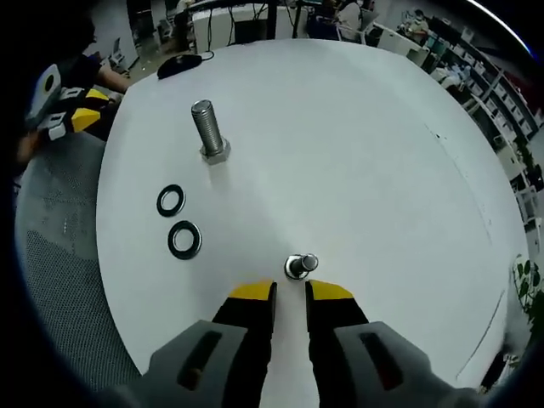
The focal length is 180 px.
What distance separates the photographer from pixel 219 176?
172mm

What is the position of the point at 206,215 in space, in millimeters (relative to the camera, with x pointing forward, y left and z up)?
(155, 71, -11)

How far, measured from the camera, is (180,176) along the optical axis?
170mm

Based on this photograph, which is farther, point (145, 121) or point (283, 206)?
point (145, 121)

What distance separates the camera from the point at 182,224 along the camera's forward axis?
5.85 inches

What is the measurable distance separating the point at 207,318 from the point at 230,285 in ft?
0.13

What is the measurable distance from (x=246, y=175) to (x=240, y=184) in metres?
0.01

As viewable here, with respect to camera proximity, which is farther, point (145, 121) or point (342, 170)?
point (145, 121)

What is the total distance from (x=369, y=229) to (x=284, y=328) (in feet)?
0.39

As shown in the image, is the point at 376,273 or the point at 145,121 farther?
the point at 145,121

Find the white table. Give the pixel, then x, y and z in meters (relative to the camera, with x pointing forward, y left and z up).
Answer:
[357, 153], at (0.194, -0.088, 0.059)

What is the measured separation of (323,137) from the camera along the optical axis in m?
0.20

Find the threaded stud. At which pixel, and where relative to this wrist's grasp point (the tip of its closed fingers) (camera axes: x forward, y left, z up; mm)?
(206, 129), offset (12, 79, 121)

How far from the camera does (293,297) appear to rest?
0.432 feet

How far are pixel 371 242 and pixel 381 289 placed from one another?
0.155ft

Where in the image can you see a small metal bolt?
(300, 266)

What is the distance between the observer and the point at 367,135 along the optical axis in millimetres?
209

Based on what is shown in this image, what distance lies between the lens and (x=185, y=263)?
0.14 m

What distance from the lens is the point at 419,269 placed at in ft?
0.47

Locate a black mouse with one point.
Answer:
(181,60)

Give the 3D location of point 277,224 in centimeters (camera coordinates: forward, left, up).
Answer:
(15.6, 0.5, -1.9)
